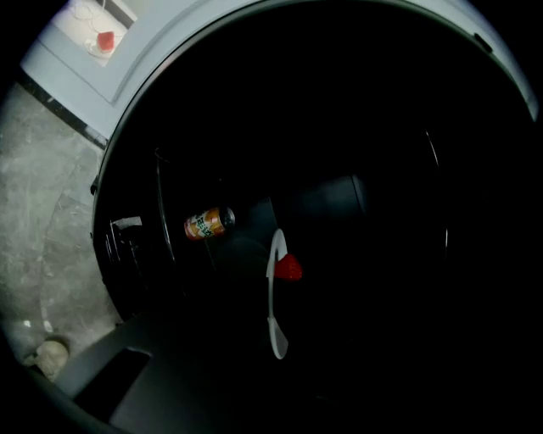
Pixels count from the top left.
Question: 60cm: is the orange drink can @ (209, 225) farther than that from the camera? (yes/no)
Answer: No.

Question: the depth at the spot at pixel (215, 214) in cm? Answer in a sentence.
Answer: The picture puts the spot at pixel (215, 214) at a depth of 24.5cm.

Question: distance from the orange drink can @ (209, 225) to the spot at pixel (215, 214) in cm? Answer in a sentence.
Answer: The estimated distance from the spot at pixel (215, 214) to the orange drink can @ (209, 225) is 2.7cm.

